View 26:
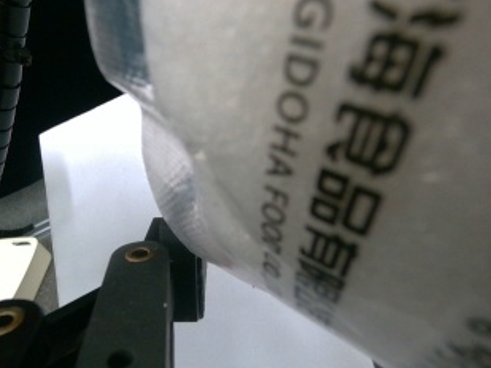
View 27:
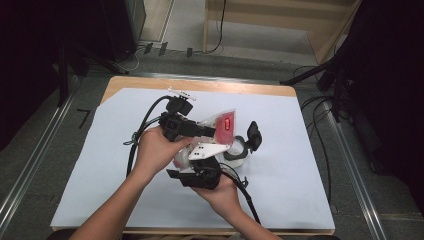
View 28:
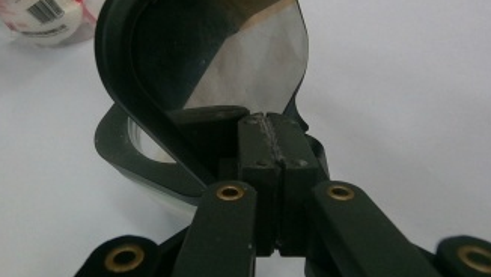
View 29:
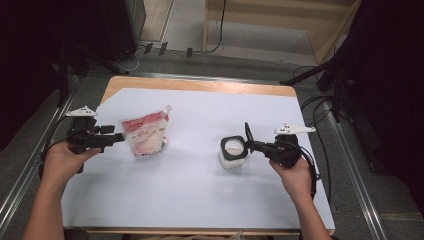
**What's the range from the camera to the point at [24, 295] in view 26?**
1000 millimetres.

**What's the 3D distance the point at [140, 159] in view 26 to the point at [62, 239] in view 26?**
91 millimetres.

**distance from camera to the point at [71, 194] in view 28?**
237 millimetres.

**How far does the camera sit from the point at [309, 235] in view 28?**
78 millimetres.

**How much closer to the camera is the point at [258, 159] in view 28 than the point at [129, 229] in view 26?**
172 millimetres.

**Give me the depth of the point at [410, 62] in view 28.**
236 millimetres.

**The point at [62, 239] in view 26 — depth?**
264 millimetres.

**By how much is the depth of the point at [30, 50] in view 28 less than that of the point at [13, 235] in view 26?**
820 millimetres.

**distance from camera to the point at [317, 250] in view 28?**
74 millimetres.

